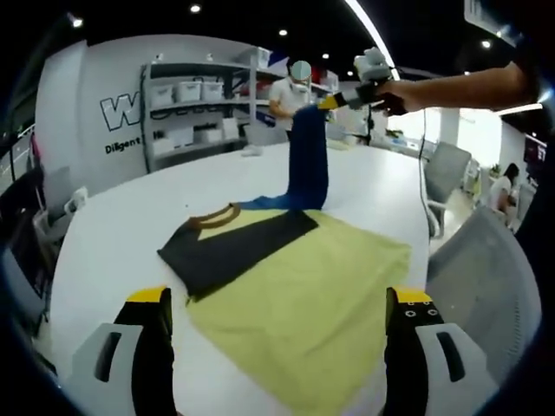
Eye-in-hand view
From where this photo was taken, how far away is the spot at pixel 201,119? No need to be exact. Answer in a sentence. The camera is separated from the spot at pixel 201,119 by 2.43 m.
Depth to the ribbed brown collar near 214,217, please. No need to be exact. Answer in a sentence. The depth at the ribbed brown collar near 214,217 is 0.42 m.
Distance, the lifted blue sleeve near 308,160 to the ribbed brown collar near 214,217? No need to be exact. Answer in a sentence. The real-world distance between the lifted blue sleeve near 308,160 and the ribbed brown collar near 214,217 is approximately 0.26 m.
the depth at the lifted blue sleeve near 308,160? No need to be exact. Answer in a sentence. The depth of the lifted blue sleeve near 308,160 is 0.43 m.
